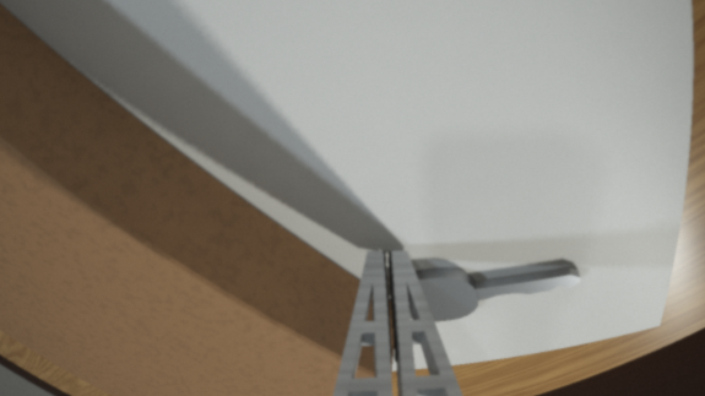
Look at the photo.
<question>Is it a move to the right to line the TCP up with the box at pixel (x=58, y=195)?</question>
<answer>nope</answer>
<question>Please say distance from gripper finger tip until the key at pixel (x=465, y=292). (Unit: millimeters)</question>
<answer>Distance is 27mm.</answer>
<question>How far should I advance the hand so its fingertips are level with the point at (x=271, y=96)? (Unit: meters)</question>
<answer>About 0.007m.</answer>
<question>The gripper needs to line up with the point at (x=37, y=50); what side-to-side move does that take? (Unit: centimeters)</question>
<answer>For the point at (x=37, y=50): 8.3cm to the left.</answer>
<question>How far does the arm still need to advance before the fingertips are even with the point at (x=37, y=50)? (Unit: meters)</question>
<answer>The point at (x=37, y=50) is 0.010m ahead.</answer>
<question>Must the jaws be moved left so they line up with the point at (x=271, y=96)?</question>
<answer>yep</answer>
